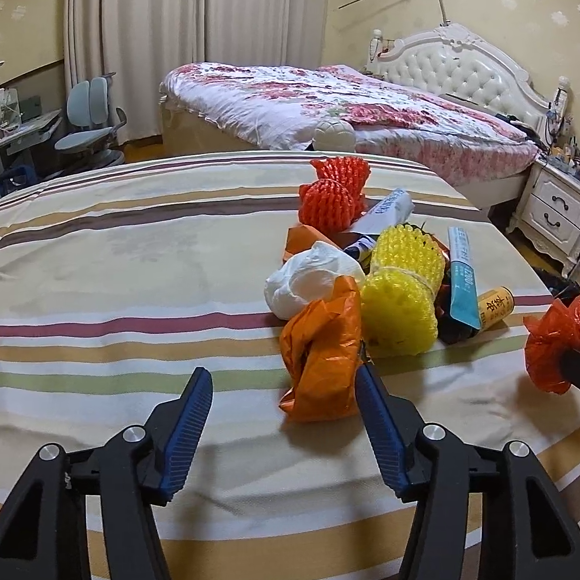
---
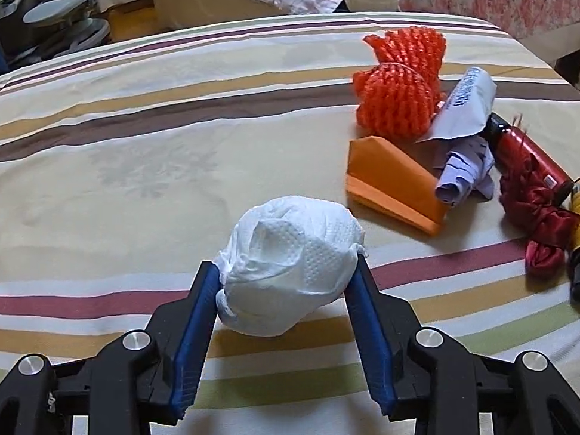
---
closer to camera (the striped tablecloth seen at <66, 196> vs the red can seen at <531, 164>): the red can
